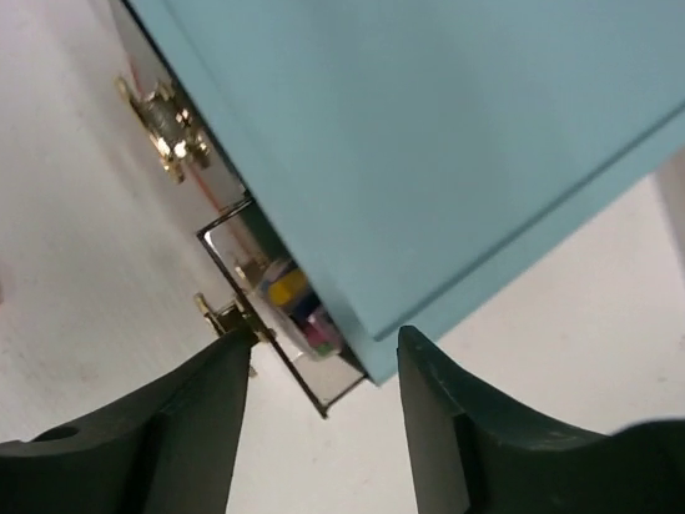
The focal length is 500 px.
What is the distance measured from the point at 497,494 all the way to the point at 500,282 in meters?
0.146

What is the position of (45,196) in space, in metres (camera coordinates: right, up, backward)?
(-0.163, 0.033, -0.270)

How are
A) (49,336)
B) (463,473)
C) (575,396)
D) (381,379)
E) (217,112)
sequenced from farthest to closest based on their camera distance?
(575,396) → (49,336) → (381,379) → (217,112) → (463,473)

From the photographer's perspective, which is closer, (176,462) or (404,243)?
(176,462)

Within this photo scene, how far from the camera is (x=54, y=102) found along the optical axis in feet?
0.884

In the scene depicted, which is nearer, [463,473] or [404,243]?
[463,473]

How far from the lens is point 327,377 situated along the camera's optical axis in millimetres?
193

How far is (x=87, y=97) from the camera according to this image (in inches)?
10.82

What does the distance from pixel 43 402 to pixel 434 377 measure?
0.261 metres

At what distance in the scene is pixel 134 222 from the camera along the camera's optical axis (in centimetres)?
28.5

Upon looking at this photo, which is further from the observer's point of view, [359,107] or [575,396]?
[575,396]

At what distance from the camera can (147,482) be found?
0.070 metres

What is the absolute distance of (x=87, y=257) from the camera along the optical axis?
0.278 m

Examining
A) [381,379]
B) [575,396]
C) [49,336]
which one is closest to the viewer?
[381,379]

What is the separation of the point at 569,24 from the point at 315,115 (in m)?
0.115

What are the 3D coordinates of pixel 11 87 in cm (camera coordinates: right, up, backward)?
(-17.6, 9.0, -26.3)

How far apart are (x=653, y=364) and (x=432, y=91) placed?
0.376m

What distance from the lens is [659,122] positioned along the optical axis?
0.217 metres

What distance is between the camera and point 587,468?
1.59 inches

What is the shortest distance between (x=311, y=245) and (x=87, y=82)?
0.192 metres

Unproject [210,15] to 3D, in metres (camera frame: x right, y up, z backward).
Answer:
(-0.041, 0.075, -0.155)

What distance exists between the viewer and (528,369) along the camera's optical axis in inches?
15.05

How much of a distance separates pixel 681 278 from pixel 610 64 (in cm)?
31.0
